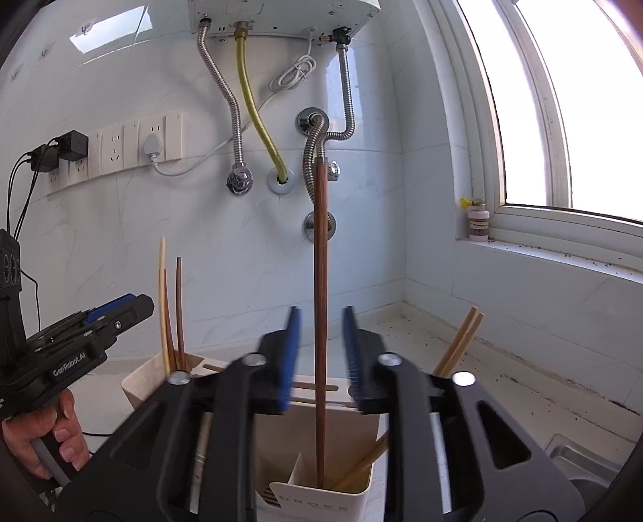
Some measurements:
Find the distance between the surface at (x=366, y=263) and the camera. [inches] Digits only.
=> 21.2
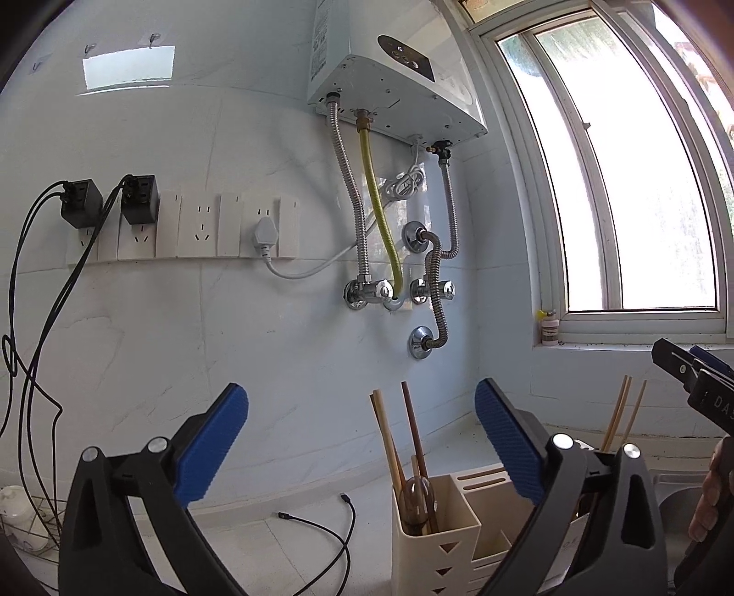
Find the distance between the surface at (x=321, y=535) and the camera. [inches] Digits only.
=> 12.0
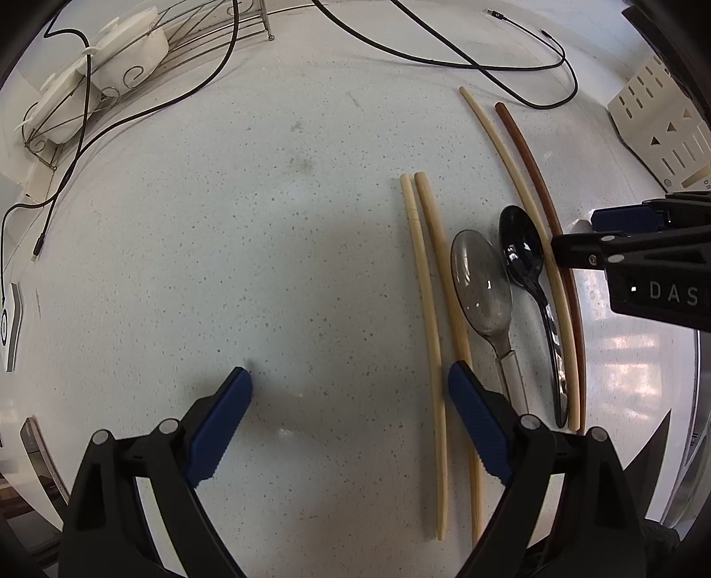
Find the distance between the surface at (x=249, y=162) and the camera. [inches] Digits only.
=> 5.4
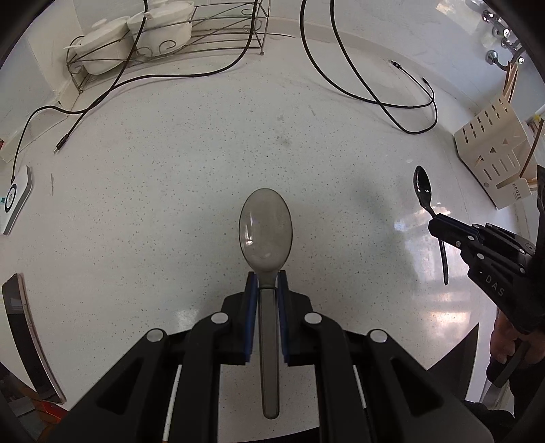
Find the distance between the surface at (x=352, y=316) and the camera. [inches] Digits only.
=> 6.3
